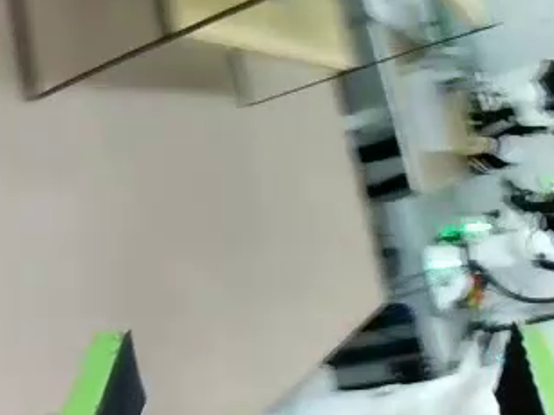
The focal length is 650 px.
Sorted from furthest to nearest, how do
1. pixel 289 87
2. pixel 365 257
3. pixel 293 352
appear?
pixel 365 257, pixel 289 87, pixel 293 352

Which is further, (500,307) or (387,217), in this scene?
(500,307)

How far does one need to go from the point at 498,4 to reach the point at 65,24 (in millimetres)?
3351

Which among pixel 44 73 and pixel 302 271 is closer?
pixel 44 73

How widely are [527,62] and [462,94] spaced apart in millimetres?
838

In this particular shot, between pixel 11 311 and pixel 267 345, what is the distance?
1.323 ft

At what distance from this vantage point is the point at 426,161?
7.244 ft

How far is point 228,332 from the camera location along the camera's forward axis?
74.3 cm

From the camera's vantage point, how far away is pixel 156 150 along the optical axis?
0.686 metres

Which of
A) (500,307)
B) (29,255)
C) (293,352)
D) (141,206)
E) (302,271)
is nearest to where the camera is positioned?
(29,255)

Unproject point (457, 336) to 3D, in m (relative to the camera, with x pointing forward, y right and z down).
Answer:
(2.354, 0.669, 0.488)

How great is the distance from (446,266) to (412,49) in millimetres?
815

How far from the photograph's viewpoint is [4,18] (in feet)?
1.699

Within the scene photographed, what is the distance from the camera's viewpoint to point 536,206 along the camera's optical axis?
1124 millimetres

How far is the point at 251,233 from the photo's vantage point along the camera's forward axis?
837 mm

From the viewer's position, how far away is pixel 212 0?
520 mm

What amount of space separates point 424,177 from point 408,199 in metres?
0.091

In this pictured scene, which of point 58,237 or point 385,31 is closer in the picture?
point 58,237

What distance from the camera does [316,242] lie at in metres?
1.016

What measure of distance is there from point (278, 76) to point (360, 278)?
387 millimetres

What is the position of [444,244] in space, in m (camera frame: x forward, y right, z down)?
(2.221, 0.580, 0.133)

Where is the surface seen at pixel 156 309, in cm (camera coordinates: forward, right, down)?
(63.9, -12.0, 10.2)

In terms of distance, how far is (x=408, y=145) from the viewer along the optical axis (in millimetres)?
2079
